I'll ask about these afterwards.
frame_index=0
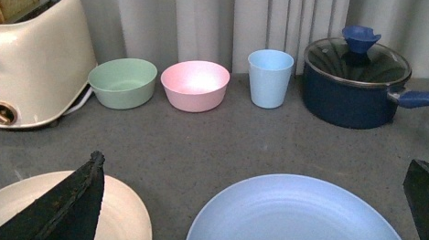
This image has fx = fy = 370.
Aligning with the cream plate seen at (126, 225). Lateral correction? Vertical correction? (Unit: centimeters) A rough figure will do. 11 centimeters left; 26 centimeters down.
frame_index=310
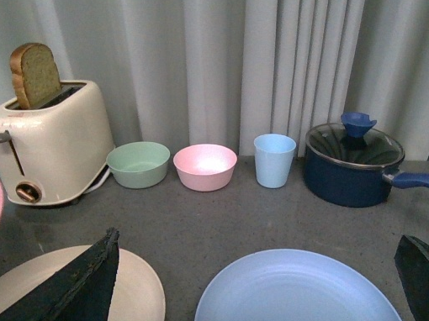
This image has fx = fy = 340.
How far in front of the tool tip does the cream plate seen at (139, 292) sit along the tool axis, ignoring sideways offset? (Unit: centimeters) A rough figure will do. 19 centimeters.
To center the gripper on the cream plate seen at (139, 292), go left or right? Left.
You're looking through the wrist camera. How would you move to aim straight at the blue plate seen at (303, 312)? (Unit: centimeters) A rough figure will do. 8 centimeters right; 27 centimeters down.
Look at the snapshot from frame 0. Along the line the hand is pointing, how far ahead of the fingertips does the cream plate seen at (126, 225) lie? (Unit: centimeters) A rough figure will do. 19 centimeters.
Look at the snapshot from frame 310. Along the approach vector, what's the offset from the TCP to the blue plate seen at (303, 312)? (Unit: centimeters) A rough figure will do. 18 centimeters.
